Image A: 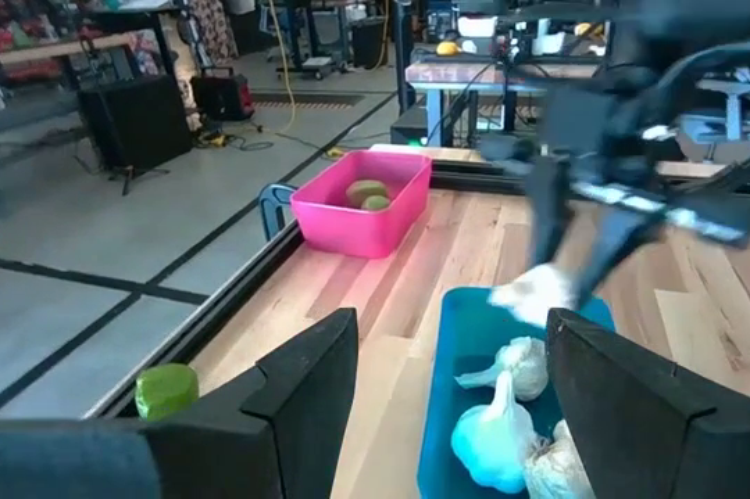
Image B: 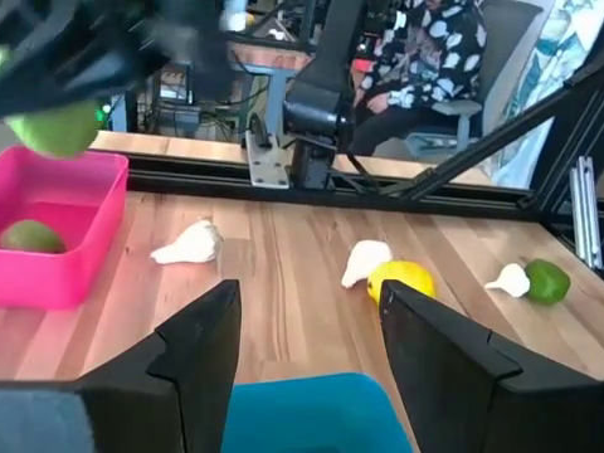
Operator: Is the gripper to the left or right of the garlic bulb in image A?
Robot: left
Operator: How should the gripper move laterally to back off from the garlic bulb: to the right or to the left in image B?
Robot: right
